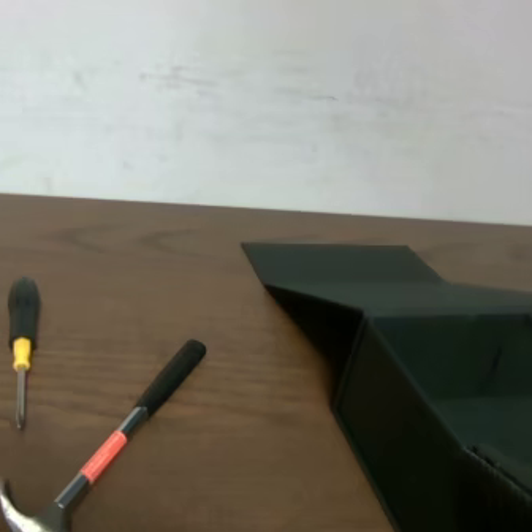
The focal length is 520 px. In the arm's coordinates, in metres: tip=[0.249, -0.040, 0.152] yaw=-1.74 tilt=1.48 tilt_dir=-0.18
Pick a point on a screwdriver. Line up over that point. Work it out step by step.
Screwdriver: pixel (26, 300)
Where the gripper would land: below the image
Error right in the image ~ -0.119 m
Error up in the image ~ 0.271 m
Image right, in the arm's axes = (cos(yaw), sin(yaw)) = (cos(-1.74), sin(-1.74)) = (-0.168, -0.986)
Image up, in the arm's axes = (-sin(yaw), cos(yaw)) = (0.986, -0.168)
Move = error right * image right + error up * image up = -0.119 * (-0.168, -0.986) + 0.271 * (0.986, -0.168) = (0.287, 0.072) m
Goal = tip + move = (0.249, -0.040) + (0.287, 0.072) = (0.536, 0.032) m
Distance to move = sqrt(0.287**2 + 0.072**2) = 0.296 m
Lined up to begin with (within 0.02 m)? 0.296 >= 0.02, so no
